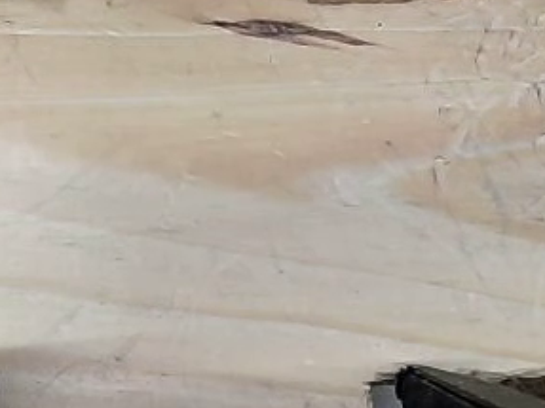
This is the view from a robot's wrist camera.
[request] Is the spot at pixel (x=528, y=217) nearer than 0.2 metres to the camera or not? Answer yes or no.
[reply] Yes
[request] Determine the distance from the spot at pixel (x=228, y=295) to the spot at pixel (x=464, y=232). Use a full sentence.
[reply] The straight-line distance between the spot at pixel (x=228, y=295) and the spot at pixel (x=464, y=232) is 0.045 metres.
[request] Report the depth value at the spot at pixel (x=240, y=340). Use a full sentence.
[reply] The spot at pixel (x=240, y=340) appears at a camera distance of 0.097 metres.
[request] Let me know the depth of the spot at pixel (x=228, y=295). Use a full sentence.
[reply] The scene depth at the spot at pixel (x=228, y=295) is 0.101 metres.
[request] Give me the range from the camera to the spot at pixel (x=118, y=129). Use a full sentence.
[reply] The spot at pixel (x=118, y=129) is at a depth of 0.115 metres.
